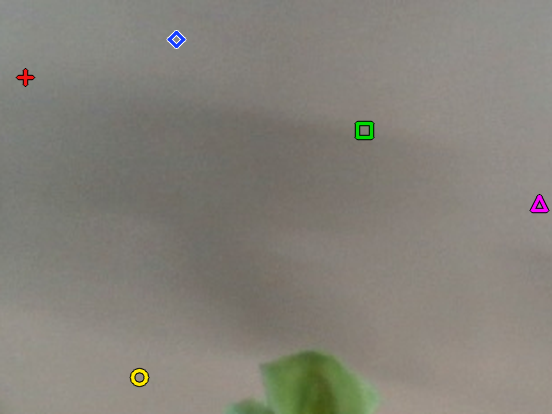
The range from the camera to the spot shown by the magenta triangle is 23.6 cm.
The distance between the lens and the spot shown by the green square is 24.3 cm.
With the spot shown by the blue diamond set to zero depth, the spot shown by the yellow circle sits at 10.2 cm.
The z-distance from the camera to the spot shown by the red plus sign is 27.8 cm.
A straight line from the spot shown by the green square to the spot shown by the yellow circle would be 18.5 cm long.
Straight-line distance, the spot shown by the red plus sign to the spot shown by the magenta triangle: 19.8 cm.
